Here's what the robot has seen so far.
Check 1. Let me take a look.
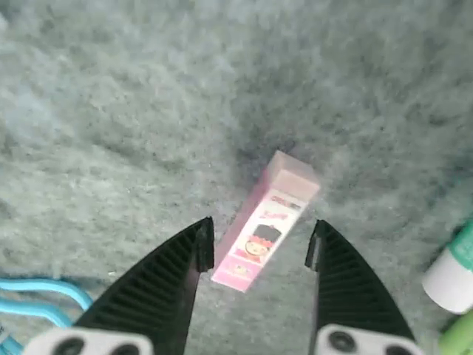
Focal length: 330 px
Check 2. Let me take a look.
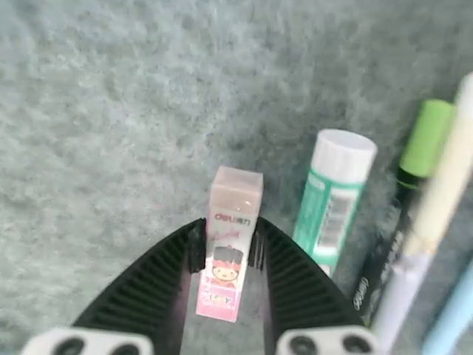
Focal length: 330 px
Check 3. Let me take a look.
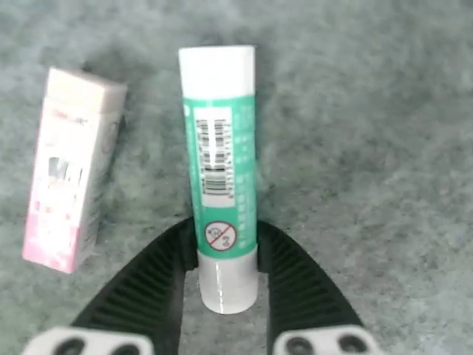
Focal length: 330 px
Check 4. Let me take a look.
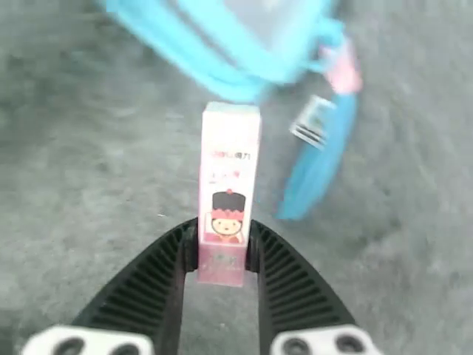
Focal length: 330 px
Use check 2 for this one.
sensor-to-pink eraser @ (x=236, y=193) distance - 112 millimetres.
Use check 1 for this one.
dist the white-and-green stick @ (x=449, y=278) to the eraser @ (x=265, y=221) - 85 millimetres.
